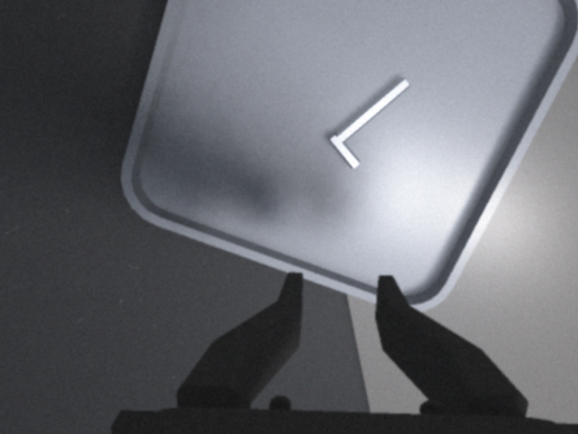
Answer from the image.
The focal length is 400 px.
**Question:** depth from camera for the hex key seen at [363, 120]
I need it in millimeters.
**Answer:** around 201 mm

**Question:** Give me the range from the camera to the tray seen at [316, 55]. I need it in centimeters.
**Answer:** around 19.8 cm

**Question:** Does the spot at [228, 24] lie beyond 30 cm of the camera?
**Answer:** no

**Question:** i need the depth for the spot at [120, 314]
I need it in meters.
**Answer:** around 0.254 m

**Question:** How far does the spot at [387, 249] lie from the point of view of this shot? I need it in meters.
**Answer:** around 0.227 m

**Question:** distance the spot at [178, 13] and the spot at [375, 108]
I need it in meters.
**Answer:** around 0.104 m

